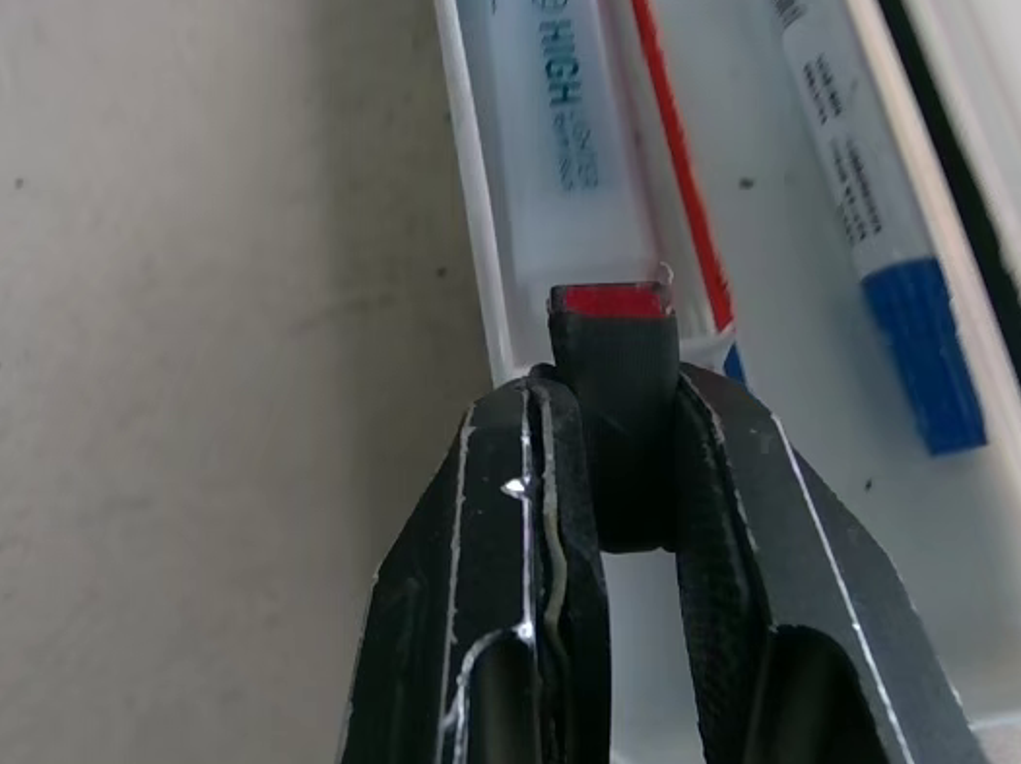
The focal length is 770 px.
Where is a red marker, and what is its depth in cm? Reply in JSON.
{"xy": [612, 357], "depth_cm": 8.8}
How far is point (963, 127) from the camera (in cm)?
13.6
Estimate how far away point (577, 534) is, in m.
0.067
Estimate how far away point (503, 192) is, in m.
0.135
